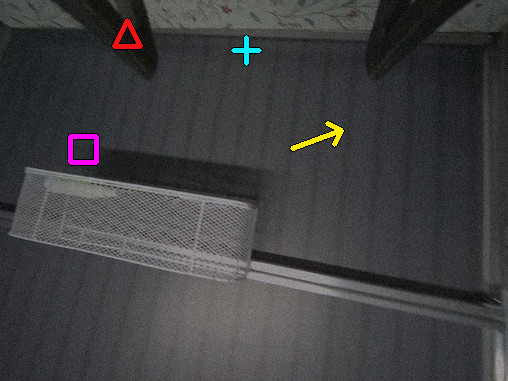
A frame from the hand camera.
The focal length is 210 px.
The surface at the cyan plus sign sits 19.3 in from the camera.
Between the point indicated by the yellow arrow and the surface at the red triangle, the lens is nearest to the surface at the red triangle.
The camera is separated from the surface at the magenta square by 20.4 in.
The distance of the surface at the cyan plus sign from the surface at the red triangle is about 19.0 in.
